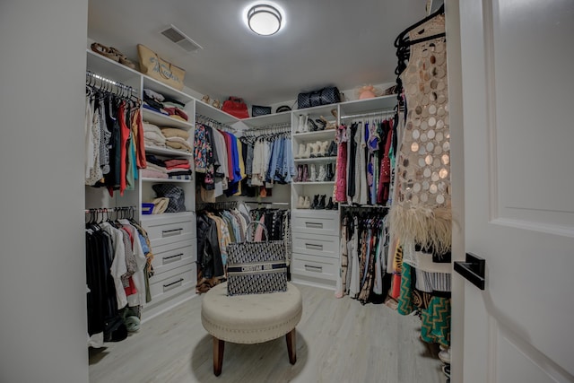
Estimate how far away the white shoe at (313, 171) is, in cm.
284.8
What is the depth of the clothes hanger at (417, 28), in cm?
92.2
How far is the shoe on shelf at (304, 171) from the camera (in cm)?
289.3
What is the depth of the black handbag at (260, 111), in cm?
316.6
